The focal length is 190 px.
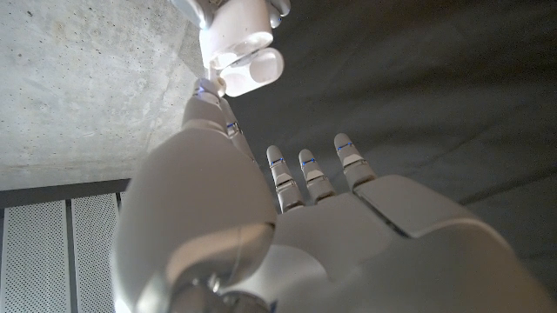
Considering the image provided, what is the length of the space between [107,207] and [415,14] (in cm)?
145.8

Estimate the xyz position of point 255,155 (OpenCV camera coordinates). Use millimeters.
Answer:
(-76, -23, 783)

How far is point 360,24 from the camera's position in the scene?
0.46 meters

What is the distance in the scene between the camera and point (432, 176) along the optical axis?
1.302 feet

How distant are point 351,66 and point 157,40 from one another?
0.65 meters

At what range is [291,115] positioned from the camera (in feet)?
2.07

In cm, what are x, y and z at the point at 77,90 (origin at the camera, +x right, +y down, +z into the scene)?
(-69.4, -22.9, 68.2)

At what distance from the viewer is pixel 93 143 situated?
0.88 meters

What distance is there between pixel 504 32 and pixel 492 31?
0.048 ft

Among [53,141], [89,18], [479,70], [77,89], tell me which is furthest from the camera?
[53,141]

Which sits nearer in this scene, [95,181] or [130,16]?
[130,16]

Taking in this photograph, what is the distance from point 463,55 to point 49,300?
152.5cm

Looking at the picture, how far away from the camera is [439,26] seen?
367 millimetres

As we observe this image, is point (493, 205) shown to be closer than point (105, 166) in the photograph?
Yes

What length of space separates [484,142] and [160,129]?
1168 mm

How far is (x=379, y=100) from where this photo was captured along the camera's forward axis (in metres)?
0.45

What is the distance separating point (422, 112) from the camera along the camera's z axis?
1.304 ft

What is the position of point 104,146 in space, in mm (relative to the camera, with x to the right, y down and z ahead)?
(-810, -65, 922)

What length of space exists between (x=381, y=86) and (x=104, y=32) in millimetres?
805

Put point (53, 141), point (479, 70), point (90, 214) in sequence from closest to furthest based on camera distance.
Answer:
point (479, 70) < point (53, 141) < point (90, 214)

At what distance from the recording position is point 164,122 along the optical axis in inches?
38.41

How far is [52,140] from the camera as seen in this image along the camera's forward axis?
783 mm

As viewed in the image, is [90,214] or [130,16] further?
[90,214]
